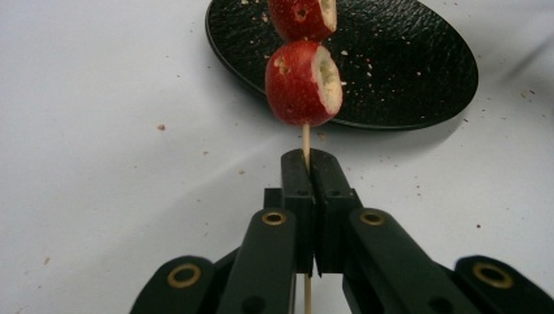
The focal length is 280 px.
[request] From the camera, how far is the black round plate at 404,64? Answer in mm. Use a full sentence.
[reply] The z-distance from the camera to the black round plate at 404,64 is 224 mm.
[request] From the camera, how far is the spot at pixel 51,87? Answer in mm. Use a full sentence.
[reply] The z-distance from the camera to the spot at pixel 51,87 is 177 mm.
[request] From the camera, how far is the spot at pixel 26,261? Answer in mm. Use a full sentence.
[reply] The z-distance from the camera to the spot at pixel 26,261 is 119 mm.
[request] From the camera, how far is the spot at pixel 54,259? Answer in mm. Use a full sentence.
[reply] The z-distance from the camera to the spot at pixel 54,259 is 121 mm.
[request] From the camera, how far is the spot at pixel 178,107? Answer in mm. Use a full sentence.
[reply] The z-distance from the camera to the spot at pixel 178,107 is 180 mm.
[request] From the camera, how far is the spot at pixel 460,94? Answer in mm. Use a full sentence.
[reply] The z-distance from the camera to the spot at pixel 460,94 is 194 mm.
